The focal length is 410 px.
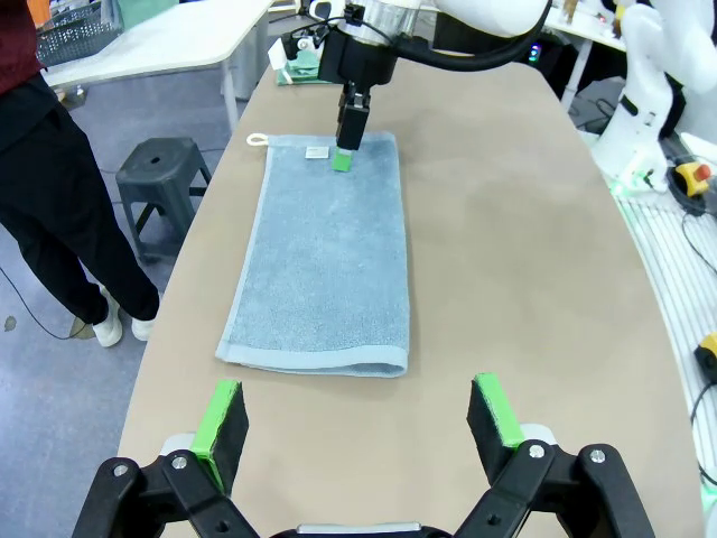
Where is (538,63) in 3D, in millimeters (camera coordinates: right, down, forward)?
(939, -1099, 1757)

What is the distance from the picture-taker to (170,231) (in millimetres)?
1576

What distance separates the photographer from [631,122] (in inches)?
26.79

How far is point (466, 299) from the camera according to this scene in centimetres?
42.1

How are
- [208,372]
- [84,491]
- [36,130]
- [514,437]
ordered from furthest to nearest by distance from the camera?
1. [84,491]
2. [36,130]
3. [208,372]
4. [514,437]

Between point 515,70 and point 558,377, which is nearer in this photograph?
point 558,377

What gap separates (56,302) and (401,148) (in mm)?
1593

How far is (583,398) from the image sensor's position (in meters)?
0.35

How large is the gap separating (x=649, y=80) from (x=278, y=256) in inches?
30.91

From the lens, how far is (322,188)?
0.51 m

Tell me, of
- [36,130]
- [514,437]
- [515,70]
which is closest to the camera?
[514,437]

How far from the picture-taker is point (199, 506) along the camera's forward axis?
7.5 cm

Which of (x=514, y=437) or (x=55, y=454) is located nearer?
(x=514, y=437)

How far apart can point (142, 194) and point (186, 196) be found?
15.9cm

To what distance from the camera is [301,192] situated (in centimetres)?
50.6

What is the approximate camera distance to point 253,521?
0.28 meters

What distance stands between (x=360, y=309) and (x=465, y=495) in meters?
0.20

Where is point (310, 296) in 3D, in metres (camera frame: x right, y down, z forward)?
(-0.047, 0.021, 0.414)

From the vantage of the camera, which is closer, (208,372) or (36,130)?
(208,372)

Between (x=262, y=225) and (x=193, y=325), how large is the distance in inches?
5.80

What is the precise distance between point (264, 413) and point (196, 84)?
8.924 feet

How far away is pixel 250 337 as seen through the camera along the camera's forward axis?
38.4 centimetres

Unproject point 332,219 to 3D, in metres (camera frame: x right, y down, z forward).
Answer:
(-0.029, -0.068, 0.480)
